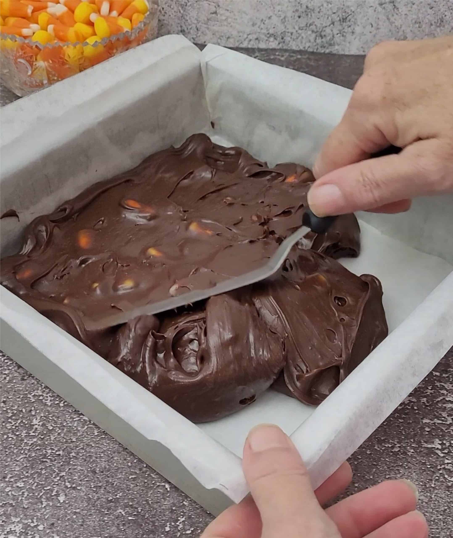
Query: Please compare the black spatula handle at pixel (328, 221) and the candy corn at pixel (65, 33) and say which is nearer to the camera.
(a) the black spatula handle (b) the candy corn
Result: a
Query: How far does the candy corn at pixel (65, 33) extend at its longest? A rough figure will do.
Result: 2 cm
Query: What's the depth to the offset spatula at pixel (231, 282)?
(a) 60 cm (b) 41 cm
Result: b
